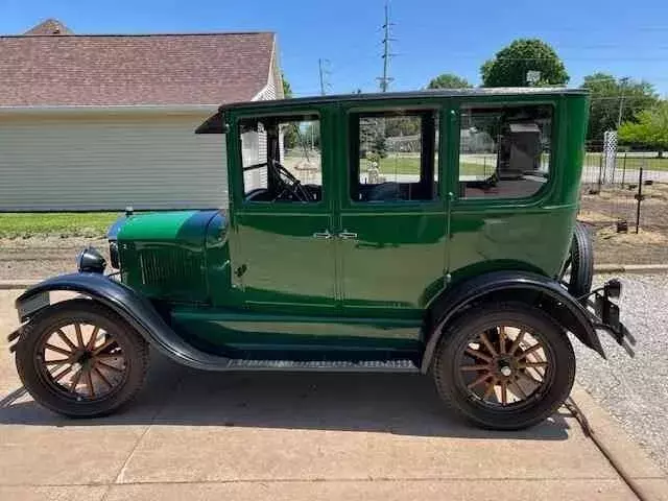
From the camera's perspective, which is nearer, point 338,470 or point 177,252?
point 338,470

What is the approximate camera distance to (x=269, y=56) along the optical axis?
14812 mm

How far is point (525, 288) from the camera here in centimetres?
334

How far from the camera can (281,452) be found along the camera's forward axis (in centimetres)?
323

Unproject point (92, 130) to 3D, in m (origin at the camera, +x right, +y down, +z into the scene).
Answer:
(-5.95, -2.94, 13.44)

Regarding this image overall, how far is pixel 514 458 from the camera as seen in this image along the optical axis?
3156 millimetres

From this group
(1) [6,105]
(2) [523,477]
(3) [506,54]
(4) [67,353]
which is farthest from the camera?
(3) [506,54]

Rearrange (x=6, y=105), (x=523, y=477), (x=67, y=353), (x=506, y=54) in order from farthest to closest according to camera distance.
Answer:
1. (x=506, y=54)
2. (x=6, y=105)
3. (x=67, y=353)
4. (x=523, y=477)

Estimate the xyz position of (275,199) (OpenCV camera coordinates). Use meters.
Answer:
(-0.40, -0.34, 3.68)

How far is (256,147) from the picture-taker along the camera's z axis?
3.76 meters

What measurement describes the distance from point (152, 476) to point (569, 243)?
286 cm

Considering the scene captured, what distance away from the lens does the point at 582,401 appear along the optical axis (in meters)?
3.83

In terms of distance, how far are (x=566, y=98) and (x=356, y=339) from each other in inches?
79.3

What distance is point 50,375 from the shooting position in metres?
3.68

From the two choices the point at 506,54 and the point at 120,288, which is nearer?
the point at 120,288

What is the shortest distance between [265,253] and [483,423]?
1.78 m

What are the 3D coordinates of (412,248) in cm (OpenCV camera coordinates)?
(50, -1, 349)

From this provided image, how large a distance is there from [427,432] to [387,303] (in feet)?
2.80

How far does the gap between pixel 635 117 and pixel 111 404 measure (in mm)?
65912

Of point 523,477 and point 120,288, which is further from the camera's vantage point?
point 120,288

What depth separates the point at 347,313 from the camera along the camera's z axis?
12.2ft

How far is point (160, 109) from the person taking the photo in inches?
506

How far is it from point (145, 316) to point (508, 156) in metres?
2.57
